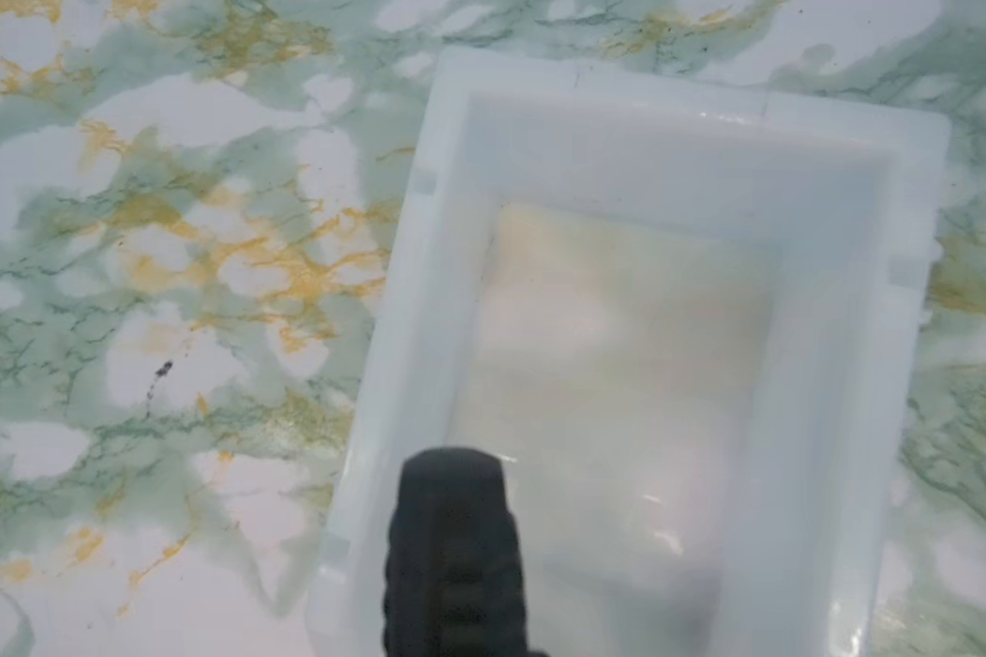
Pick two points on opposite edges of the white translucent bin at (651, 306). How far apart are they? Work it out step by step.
True size ≈ 11.9 cm
Edges: (356, 415), (885, 498)
Size in pixels = sqrt((885 - 356)^2 + (498 - 415)^2) = 535 px
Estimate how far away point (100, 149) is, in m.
0.278
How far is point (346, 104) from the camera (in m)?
0.259
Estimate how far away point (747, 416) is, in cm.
21.2
